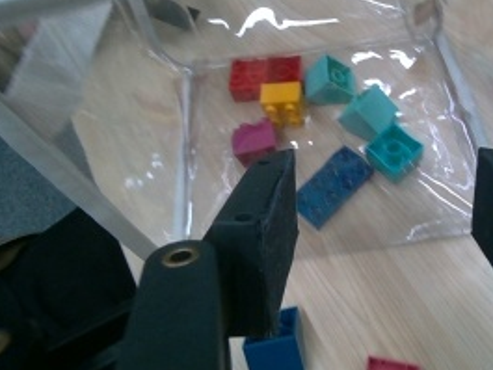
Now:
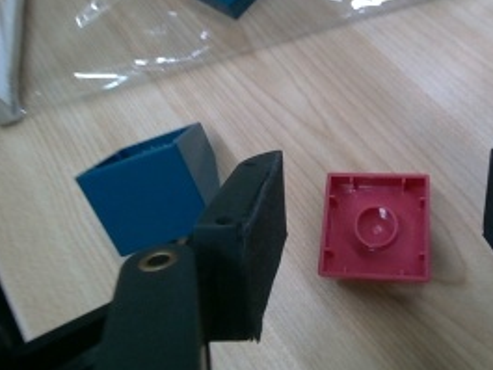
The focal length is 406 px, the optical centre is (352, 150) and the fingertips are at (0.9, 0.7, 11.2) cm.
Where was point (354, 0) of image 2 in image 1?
[388, 231]
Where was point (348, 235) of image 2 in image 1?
out of view
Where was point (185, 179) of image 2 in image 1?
[296, 357]
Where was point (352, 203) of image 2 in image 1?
out of view
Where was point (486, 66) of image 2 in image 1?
[460, 291]
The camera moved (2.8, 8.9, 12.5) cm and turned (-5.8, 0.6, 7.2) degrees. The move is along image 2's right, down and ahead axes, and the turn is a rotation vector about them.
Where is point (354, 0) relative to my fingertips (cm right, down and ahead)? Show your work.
Same point in image 1: (388, 231)
Lens distortion: small
Without the rotation = (388, 231) rotated by (5.8, -0.6, -7.2) degrees = (390, 184)
Parallax in y = 184 − 0 = 184 px
Pixels from centre = 184 − 150 = 34 px
Depth = (focal length × move down − pixels from centre × move ahead) / parallax = (406 × 8.9 − 34 × 12.5) / 184 = (3613.4 − 425) / 184 = 3188.4 / 184 = 17.3 cm
Right of the camera = (x − centre x) × depth / focal length = (354 − 352) × 17.3 / 406 = 0.1 cm
Down from the camera = (y − centre y) × depth / focal length = (0 − 150) × 17.3 / 406 = -6.4 cm
Offset = (right, down, depth) − fingertips = (0.1, -6.4, 17.3) − (0.9, 0.7, 11.2) = (-0.8, -7.1, 6.1) cm
Between the fingers? no
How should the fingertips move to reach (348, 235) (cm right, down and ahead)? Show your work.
Same point in image 1: out of view, so can't triangulate
Depth by eye ≈ 12.1 cm
Right of the camera = (x − centre x) × depth / focal length = (348 − 352) × 12.1 / 406 = -0.1 cm
Down from the camera = (y − centre y) × depth / focal length = (235 − 150) × 12.1 / 406 = 2.5 cm
Offset = (right, down, depth) − fingertips = (-0.1, 2.5, 12.1) − (0.9, 0.7, 11.2) = (-1.0, 1.8, 0.9) cm
Between the fingers? no
